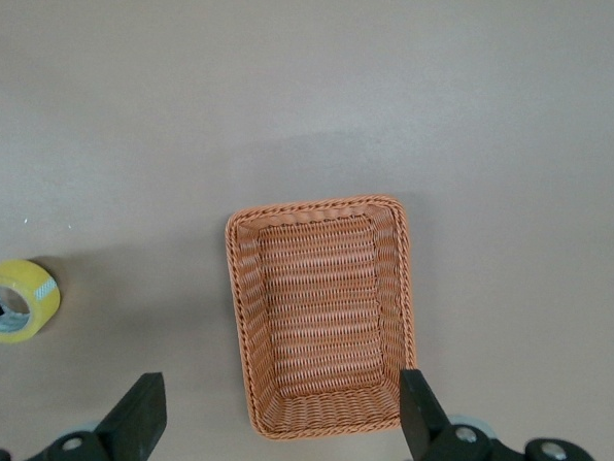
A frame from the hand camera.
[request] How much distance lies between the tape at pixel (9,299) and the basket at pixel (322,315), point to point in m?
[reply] 0.476 meters
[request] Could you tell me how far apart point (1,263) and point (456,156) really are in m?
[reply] 0.675 meters
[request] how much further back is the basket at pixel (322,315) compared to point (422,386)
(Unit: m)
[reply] 0.471 meters
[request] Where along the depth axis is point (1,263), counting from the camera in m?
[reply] 0.571 meters
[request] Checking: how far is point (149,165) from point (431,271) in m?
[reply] 0.445 meters
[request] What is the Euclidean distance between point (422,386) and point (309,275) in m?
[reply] 0.465 meters
